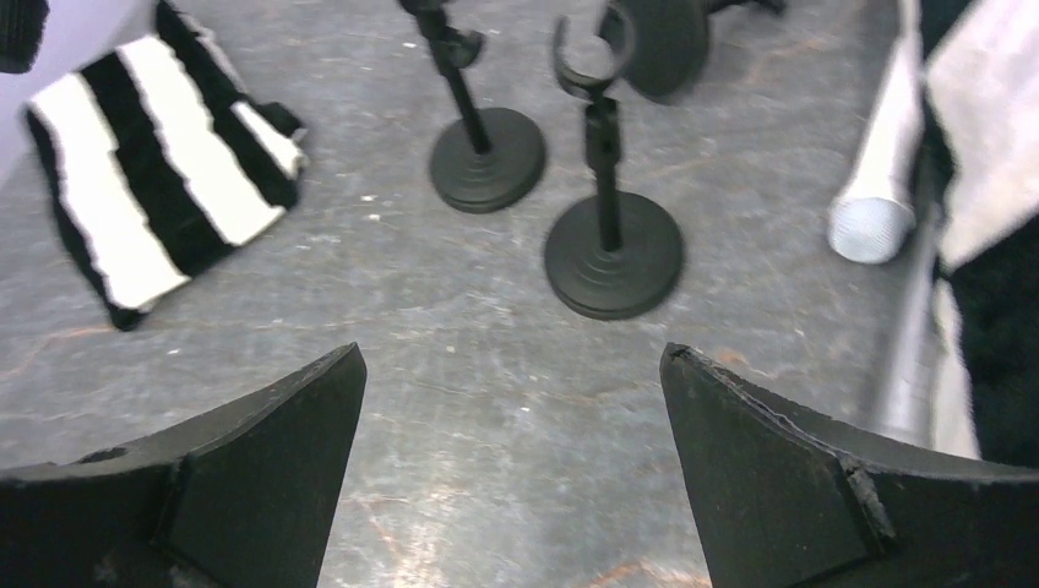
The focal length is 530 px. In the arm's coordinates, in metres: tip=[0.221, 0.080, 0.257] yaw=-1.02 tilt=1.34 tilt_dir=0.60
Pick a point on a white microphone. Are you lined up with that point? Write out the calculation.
White microphone: at (871, 208)
Where the gripper would land if lowered straight down: (590, 469)
Error right in the image ≈ 0.207 m
Error up in the image ≈ 0.161 m
Image right, in the arm's axes = (cos(yaw), sin(yaw)) = (cos(-1.02), sin(-1.02)) = (0.523, -0.852)
Image up, in the arm's axes = (-sin(yaw), cos(yaw)) = (0.852, 0.523)
Move = error right × image right + error up × image up = 0.207 × (0.523, -0.852) + 0.161 × (0.852, 0.523) = (0.245, -0.092) m
Goal = tip + move = (0.221, 0.080) + (0.245, -0.092) = (0.466, -0.012) m
Length of the move = √(0.245² + (-0.092)²) = 0.262 m
Lined up (within 0.02 m)? 0.262 ≥ 0.02, so no
